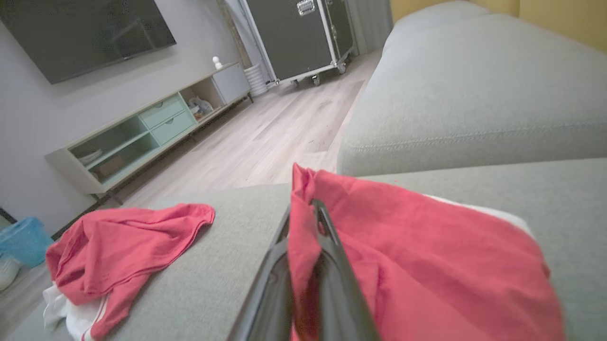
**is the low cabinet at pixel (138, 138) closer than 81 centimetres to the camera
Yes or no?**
no

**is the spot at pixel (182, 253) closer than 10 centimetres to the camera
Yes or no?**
no

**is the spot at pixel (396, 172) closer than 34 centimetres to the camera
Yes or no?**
no

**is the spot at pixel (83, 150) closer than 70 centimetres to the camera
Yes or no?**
no

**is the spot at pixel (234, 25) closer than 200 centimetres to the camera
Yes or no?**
no

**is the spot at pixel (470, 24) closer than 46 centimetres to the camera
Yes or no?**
no

